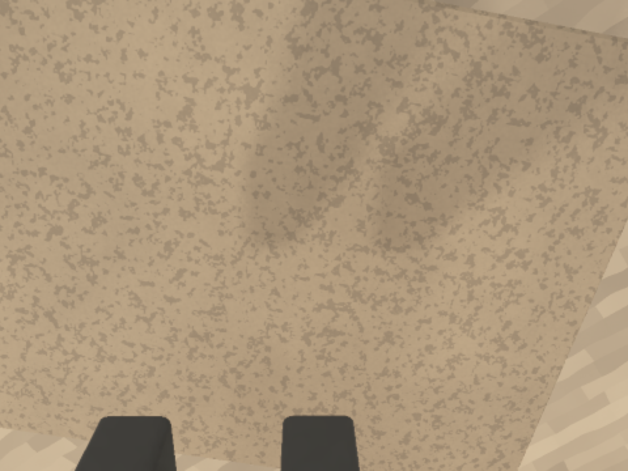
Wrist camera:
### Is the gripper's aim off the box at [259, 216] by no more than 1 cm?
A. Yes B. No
B.

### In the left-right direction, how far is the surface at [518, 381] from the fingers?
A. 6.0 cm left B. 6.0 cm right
B.

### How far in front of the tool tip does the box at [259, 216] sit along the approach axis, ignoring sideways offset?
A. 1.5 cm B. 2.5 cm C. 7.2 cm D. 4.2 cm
D.

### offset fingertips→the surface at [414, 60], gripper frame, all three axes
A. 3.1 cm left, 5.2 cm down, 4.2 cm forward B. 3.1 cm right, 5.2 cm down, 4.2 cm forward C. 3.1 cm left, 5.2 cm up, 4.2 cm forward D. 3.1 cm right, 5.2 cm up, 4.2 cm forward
D.

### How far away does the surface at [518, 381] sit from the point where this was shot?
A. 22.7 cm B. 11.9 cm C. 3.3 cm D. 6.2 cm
B.

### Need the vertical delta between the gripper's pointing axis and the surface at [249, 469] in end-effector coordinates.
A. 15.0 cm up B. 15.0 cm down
B.

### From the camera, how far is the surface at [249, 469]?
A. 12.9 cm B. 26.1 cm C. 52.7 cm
B.

